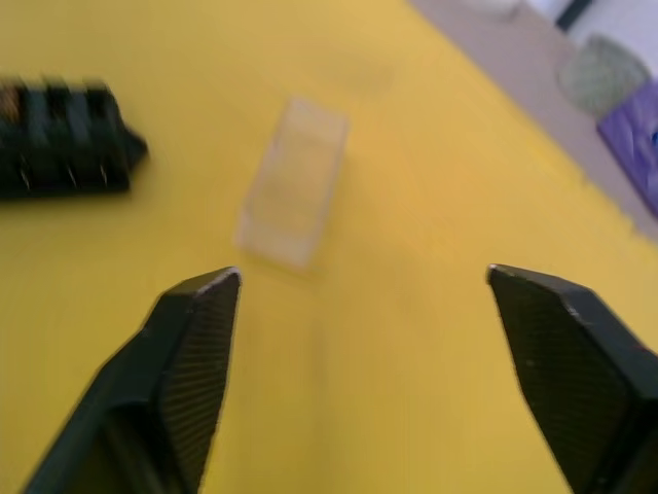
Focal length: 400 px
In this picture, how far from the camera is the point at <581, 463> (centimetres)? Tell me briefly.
6.7 cm from the camera.
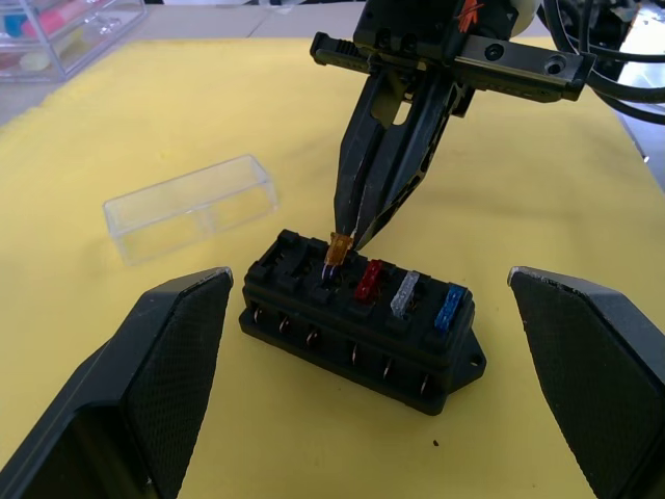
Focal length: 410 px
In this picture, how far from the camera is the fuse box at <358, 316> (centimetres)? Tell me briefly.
16.3 cm from the camera.
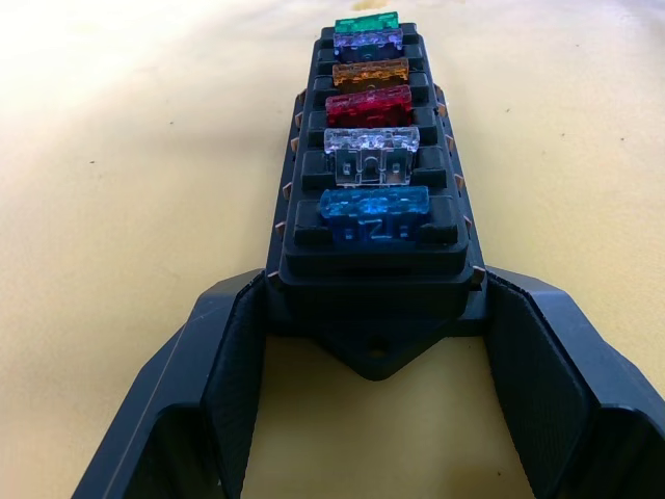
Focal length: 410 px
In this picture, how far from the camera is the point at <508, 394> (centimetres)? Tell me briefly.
7.4 cm from the camera.
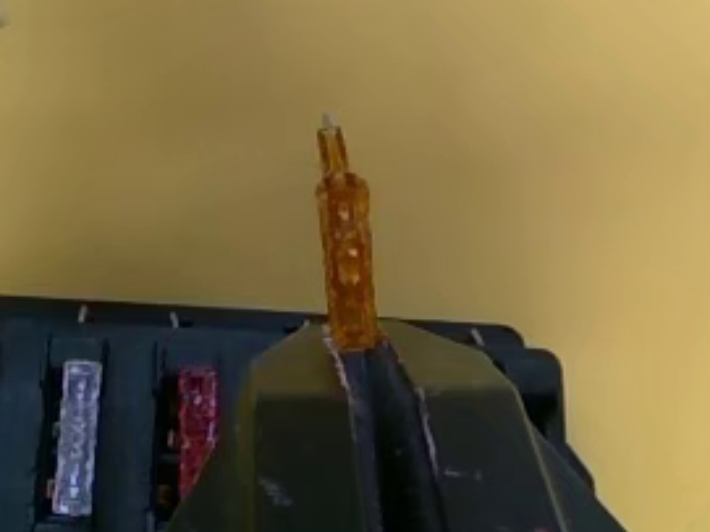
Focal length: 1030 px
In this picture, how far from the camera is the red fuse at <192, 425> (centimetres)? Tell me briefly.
13.9 cm from the camera.
